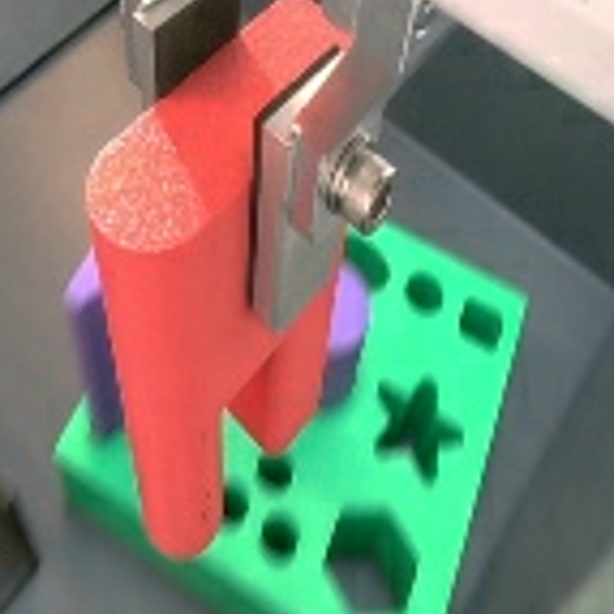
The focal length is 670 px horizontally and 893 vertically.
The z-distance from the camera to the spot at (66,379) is 45.9 cm.
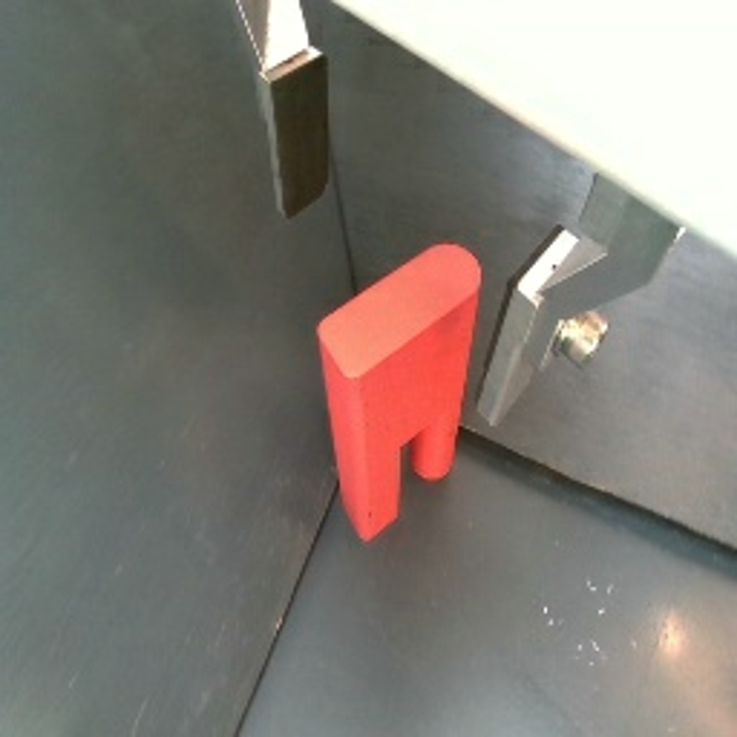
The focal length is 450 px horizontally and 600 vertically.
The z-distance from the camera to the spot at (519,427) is 23.2 cm.
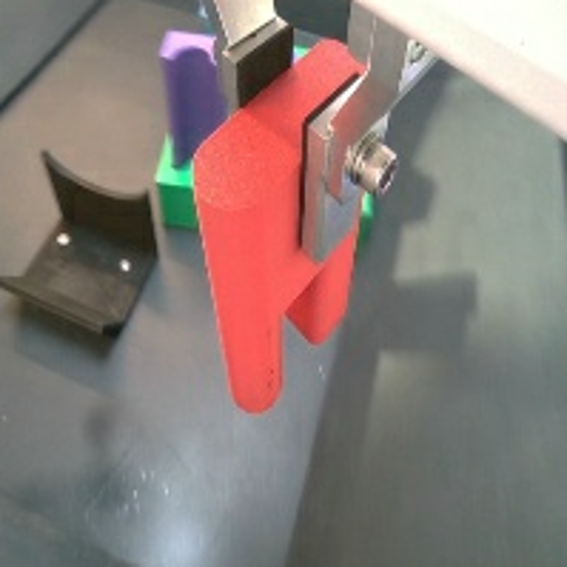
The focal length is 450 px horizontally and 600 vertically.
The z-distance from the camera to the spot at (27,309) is 44.2 cm.
